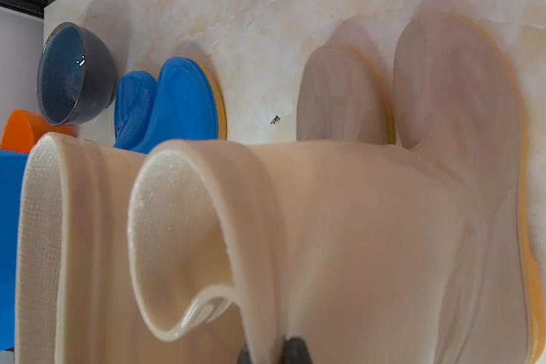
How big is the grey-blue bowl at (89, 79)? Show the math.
Actual size ~ 13.5 cm
Opposite edges: (77, 25), (77, 123)
Size in pixels = 123 - 25 = 98 px
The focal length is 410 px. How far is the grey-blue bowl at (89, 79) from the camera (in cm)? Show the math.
Depth = focal length * actual size / size in pixels = 410 * 13.5 / 98 = 56.5 cm
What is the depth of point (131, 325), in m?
0.17
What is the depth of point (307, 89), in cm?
37.6
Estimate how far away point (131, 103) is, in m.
0.52
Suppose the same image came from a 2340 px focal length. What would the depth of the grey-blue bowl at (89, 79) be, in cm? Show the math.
Depth = focal length * actual size / size in pixels = 2340 * 13.5 / 98 = 322.3 cm
